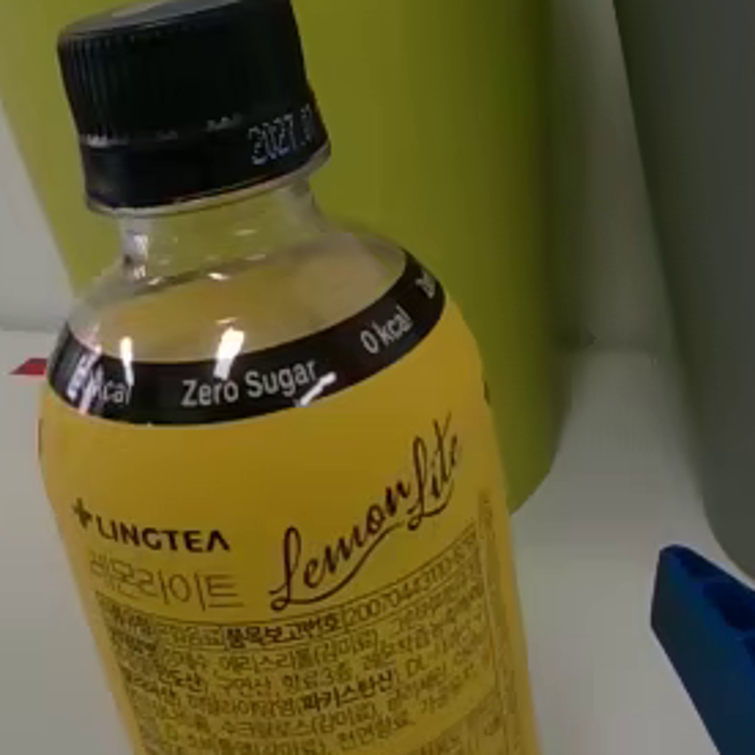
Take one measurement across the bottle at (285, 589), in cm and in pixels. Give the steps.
Actual size ≈ 5.7 cm
Endpoints: (91, 625), (508, 548)
Size in pixels = √((508 - 91)² + (625 - 548)²) = 424 px
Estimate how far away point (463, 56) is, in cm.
29.1
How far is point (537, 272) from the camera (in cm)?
35.1
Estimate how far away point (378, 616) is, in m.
0.129
